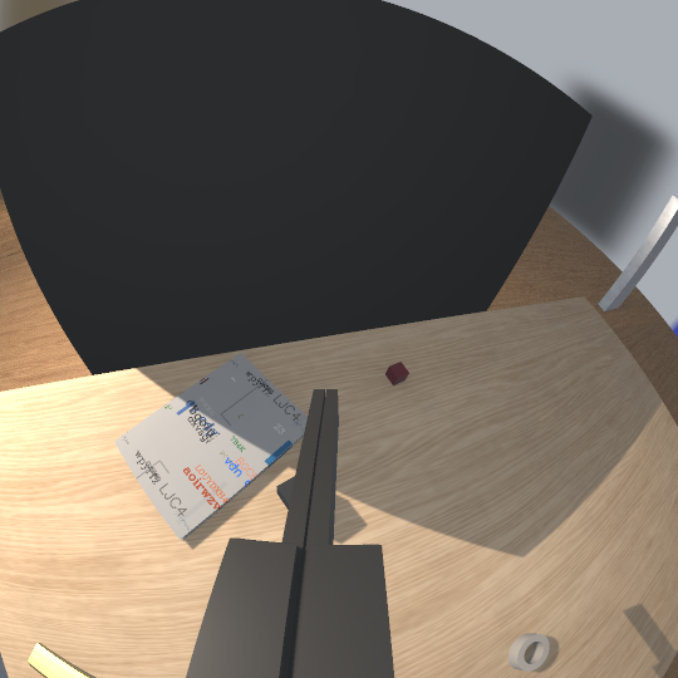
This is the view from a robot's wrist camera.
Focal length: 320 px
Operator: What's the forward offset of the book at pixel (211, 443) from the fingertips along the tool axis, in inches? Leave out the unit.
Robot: 6.2
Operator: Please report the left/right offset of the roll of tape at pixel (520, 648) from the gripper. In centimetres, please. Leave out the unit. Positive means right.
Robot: 20.6
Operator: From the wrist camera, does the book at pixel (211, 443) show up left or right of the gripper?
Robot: left
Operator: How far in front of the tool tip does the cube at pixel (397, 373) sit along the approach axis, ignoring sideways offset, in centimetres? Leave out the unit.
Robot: 28.0
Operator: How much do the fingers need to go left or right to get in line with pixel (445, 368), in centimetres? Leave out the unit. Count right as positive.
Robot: 16.2
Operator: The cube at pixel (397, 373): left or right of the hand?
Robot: right
